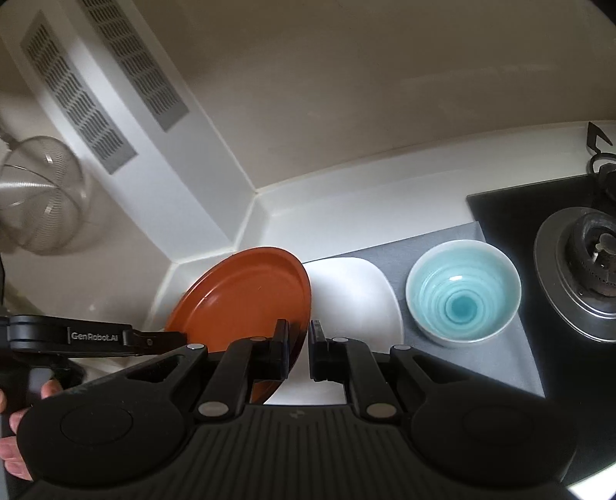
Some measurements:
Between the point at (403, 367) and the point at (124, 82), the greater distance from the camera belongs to the point at (124, 82).
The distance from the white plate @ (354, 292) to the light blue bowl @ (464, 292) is 13.1 cm.
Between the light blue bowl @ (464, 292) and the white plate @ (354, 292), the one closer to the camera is the light blue bowl.
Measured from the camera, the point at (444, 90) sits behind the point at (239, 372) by 26.8 cm.
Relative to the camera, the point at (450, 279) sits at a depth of 29.1 cm.
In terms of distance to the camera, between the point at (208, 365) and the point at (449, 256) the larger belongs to the point at (449, 256).
